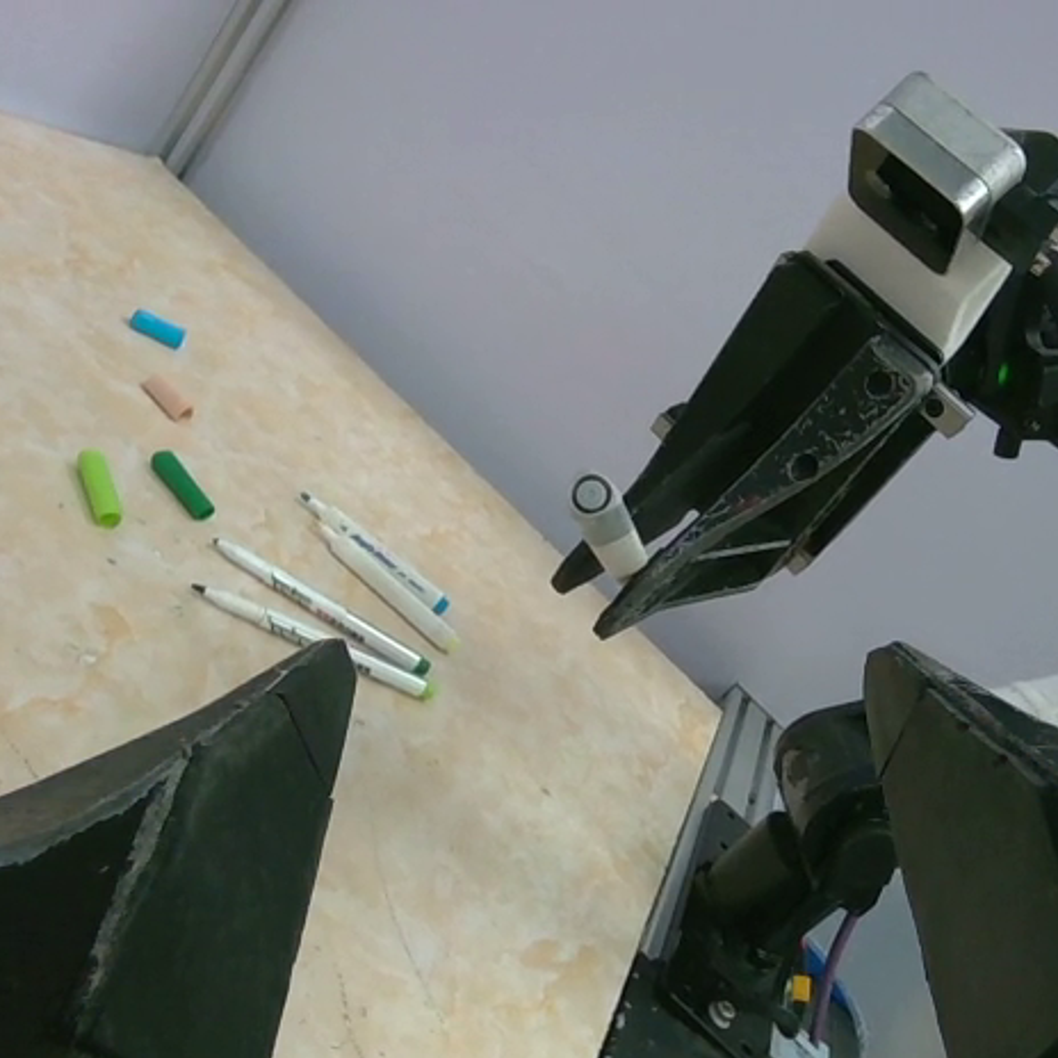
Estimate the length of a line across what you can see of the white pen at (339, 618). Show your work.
True size ≈ 12.7 cm
Edges: (216, 541), (424, 671)
Apparent size = √((424 - 216)² + (671 - 541)²) = 245 px
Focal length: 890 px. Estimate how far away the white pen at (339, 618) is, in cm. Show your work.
Depth = focal length · true size / apparent size = 890 · 12.7 / 245 = 46.1 cm
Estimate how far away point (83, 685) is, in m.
0.338
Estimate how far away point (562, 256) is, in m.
0.774
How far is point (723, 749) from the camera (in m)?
0.706
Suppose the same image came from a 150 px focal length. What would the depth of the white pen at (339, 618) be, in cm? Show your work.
Depth = focal length · true size / apparent size = 150 · 12.7 / 245 = 7.8 cm
